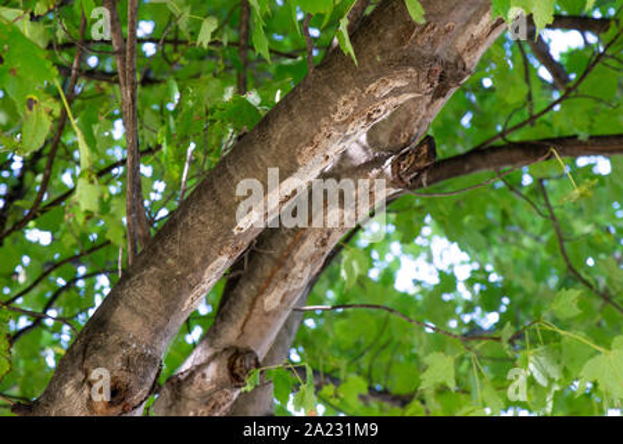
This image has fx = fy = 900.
Hey, how wide's the knot on branch @ (x=412, y=161)? 0.04 m
What's the depth to the thin twig @ (x=398, y=315)? 1.51 m
